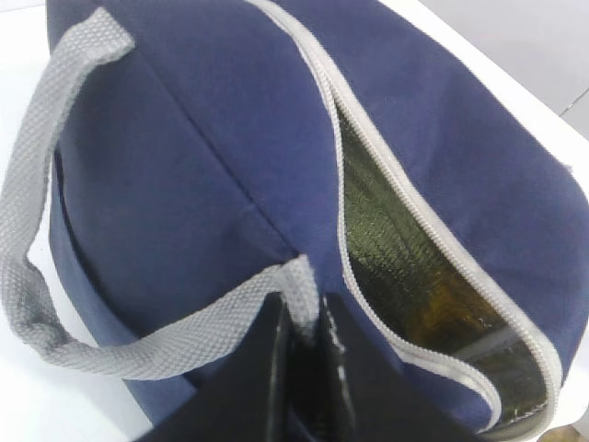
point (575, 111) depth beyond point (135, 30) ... 0.635 m
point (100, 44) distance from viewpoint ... 0.113 m
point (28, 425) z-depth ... 0.236 m
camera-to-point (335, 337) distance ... 0.089 m
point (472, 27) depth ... 0.789 m
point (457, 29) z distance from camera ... 0.809 m
